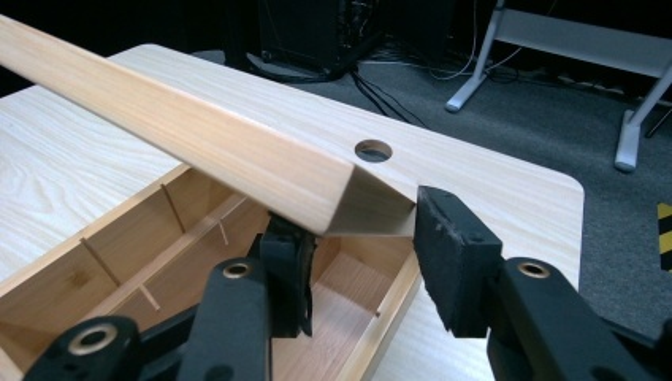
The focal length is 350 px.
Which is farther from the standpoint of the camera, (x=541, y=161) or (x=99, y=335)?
(x=541, y=161)

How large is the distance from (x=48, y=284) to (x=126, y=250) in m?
0.055

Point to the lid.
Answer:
[197, 126]

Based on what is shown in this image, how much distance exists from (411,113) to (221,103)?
1.295 metres

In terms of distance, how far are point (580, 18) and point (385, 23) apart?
0.998 meters

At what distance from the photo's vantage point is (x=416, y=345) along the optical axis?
276 mm

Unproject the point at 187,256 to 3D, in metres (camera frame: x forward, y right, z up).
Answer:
(0.255, -0.109, -0.049)

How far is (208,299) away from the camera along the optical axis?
0.061 meters

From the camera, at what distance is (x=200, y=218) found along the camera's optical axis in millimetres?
349

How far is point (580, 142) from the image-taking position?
155.0cm

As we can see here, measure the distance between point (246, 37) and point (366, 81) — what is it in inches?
26.23

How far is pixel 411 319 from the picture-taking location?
0.958 feet

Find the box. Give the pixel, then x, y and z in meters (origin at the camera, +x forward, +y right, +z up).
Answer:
(48, 278), at (0.239, -0.201, -0.062)

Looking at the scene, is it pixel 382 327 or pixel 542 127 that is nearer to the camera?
pixel 382 327

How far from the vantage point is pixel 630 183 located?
4.453 feet

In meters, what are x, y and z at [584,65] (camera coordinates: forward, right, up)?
(1.914, 1.393, 0.695)

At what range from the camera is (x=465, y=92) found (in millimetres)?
1751

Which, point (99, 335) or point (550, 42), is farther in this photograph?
point (550, 42)

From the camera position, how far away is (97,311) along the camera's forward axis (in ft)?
0.916
